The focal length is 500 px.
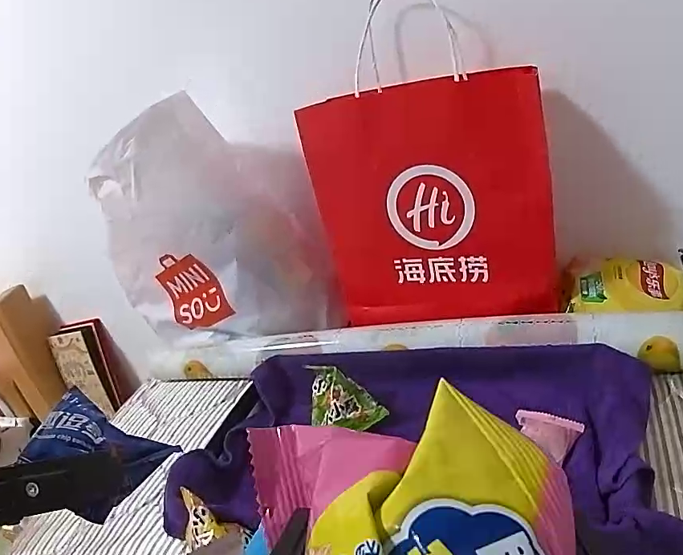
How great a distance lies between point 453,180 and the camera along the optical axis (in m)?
0.43

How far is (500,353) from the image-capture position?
0.42 metres

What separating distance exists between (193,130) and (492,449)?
496 millimetres

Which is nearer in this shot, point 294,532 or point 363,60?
point 294,532

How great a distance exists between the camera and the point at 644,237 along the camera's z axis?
1.590 feet

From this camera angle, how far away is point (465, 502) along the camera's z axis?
7.7 centimetres

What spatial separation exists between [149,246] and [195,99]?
8.28 inches

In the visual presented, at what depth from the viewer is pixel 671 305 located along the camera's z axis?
42.2 cm

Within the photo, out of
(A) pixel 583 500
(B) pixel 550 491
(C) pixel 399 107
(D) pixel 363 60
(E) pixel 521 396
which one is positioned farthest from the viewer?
(D) pixel 363 60

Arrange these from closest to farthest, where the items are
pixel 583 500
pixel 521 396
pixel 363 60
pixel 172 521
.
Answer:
pixel 583 500
pixel 172 521
pixel 521 396
pixel 363 60

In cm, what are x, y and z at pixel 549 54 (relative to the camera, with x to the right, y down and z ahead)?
(19.7, -24.5, 44.6)

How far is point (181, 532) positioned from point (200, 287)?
0.940 ft

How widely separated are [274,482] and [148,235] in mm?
462

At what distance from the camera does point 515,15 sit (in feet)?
1.45

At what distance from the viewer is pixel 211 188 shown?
0.50m

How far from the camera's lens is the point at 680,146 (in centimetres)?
42.9

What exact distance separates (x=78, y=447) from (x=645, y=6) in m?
0.57

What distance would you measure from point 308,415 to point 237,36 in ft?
1.49

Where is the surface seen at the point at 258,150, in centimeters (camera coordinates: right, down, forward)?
(-10.8, -16.4, 61.1)

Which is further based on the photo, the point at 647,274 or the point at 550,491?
the point at 647,274

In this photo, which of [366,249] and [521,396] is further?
[366,249]

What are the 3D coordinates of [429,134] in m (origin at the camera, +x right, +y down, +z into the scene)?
(0.073, -0.130, 0.425)

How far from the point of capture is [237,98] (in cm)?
58.8
